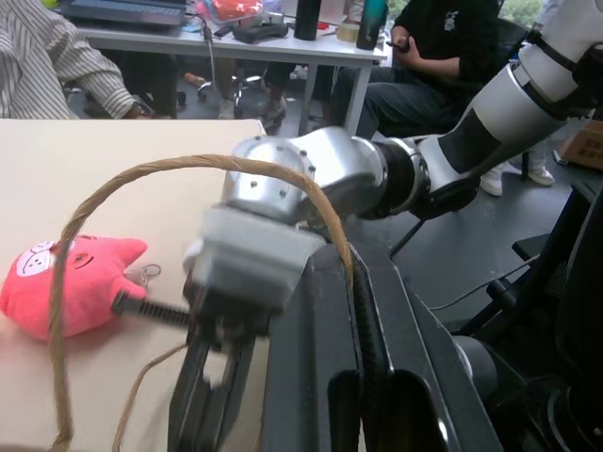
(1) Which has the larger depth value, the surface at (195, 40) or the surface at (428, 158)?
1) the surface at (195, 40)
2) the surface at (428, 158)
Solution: 1) the surface at (195, 40)
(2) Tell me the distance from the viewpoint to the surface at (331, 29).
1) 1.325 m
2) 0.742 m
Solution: 1) 1.325 m
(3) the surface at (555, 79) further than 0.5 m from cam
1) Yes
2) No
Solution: 2) No
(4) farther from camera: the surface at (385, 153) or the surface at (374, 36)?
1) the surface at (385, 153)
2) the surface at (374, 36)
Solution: 2) the surface at (374, 36)
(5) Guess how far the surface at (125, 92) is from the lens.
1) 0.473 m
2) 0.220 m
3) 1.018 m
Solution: 3) 1.018 m
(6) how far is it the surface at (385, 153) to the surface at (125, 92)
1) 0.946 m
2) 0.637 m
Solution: 1) 0.946 m
